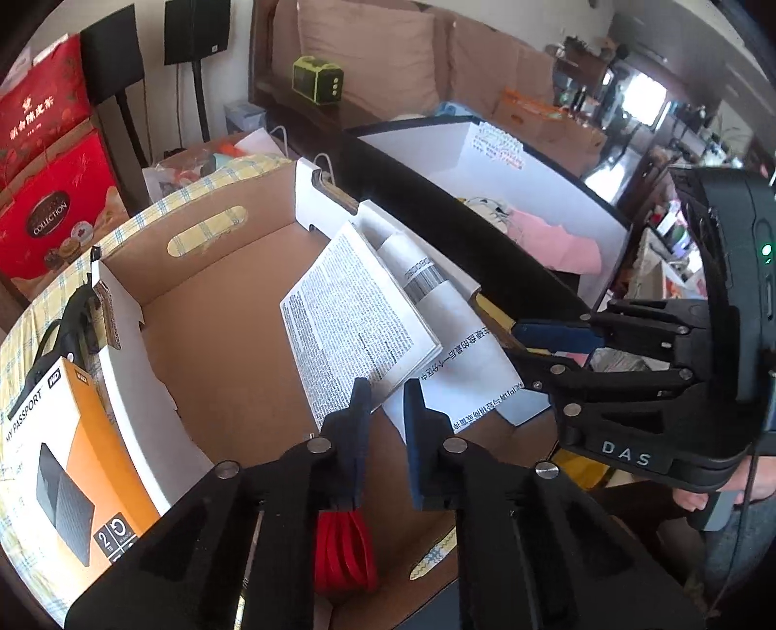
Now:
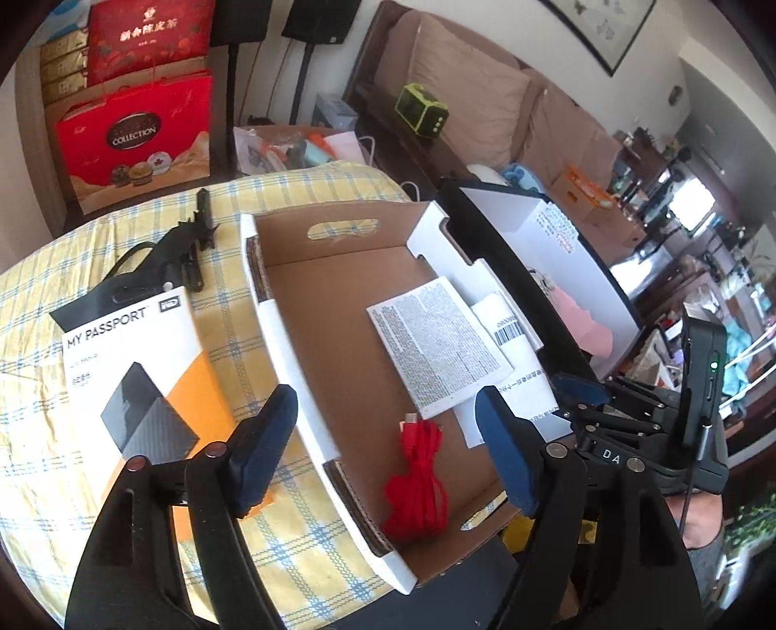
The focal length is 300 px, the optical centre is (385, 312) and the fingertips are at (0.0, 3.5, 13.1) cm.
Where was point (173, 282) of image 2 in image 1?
[72, 352]
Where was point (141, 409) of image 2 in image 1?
[54, 485]
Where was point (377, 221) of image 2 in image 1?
[239, 207]
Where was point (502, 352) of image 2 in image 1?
[419, 315]
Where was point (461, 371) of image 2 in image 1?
[364, 365]
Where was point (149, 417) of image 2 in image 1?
[60, 491]
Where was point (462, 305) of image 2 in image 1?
[368, 257]
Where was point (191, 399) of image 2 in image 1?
[81, 467]
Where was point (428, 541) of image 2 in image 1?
[362, 602]
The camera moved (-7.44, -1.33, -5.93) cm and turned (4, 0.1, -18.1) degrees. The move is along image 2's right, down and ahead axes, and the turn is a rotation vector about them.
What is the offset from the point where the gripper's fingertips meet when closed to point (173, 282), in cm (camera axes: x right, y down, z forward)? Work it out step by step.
Match in image 1: (72, 352)
Lens distortion: too large to triangulate
Estimated depth ≈ 19.2 cm
Right of the camera ≈ -16.7 cm
Down from the camera ≈ -2.3 cm
From the fingertips = (right, down, depth) - fingertips = (-16.7, -2.3, 19.2) - (0.0, 3.5, 13.1) = (-16.7, -5.8, 6.1) cm
Between the fingers? no
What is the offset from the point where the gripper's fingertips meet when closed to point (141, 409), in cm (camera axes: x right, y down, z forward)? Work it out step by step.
Match in image 1: (54, 485)
Lens distortion: too large to triangulate
Estimated depth ≈ 11.4 cm
Right of the camera ≈ -13.0 cm
Down from the camera ≈ 5.2 cm
From the fingertips = (right, down, depth) - fingertips = (-13.0, 5.2, 11.4) - (0.0, 3.5, 13.1) = (-13.0, 1.7, -1.7) cm
Between the fingers? no
